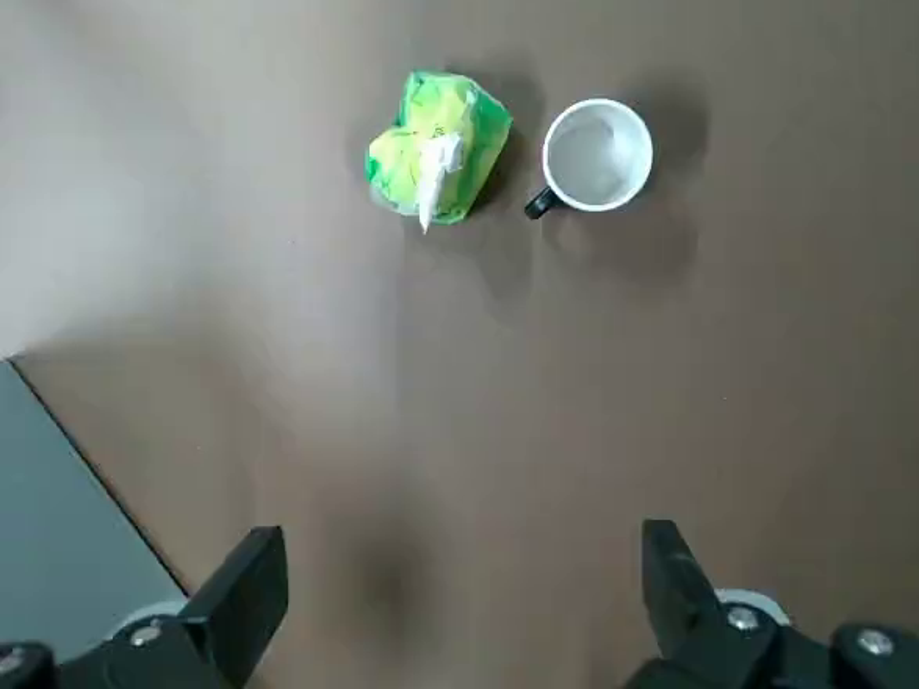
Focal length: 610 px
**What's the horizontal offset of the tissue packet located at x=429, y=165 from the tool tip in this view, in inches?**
About 2.2 inches to the left.

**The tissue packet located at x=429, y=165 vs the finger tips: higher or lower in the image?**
In the image, the tissue packet located at x=429, y=165 appears higher than the finger tips.

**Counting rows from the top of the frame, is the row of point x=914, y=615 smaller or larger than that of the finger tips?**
The row number is larger for point x=914, y=615.

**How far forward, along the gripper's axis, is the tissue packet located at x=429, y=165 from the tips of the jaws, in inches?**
About 15.3 inches, forward only.

